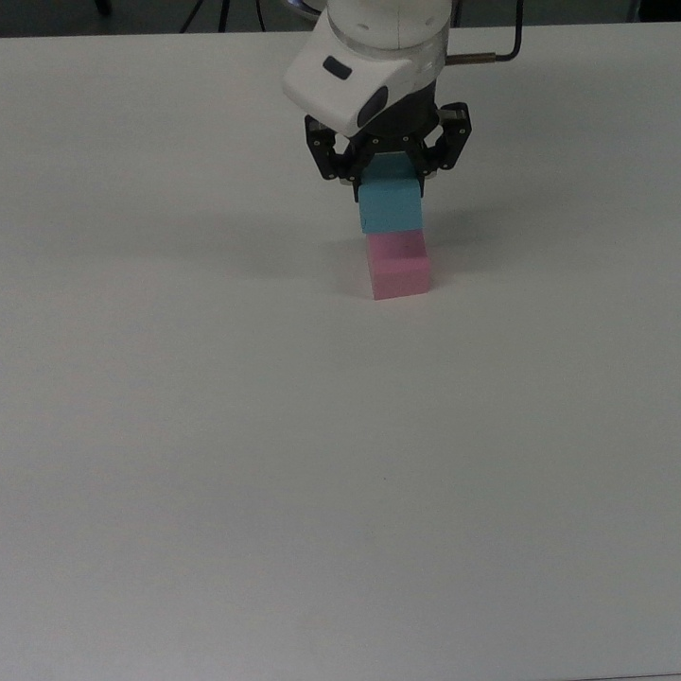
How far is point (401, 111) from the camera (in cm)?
64.3
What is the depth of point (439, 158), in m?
0.749
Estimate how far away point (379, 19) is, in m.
0.555
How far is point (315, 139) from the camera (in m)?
0.696
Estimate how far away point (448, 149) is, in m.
0.732
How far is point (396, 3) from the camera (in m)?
0.541
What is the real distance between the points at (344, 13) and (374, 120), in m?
0.102
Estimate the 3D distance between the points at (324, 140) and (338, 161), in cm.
4.1
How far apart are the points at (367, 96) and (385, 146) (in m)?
0.141
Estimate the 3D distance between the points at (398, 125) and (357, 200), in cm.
13.8
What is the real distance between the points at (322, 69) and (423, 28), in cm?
7.5
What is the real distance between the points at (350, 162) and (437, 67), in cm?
14.6
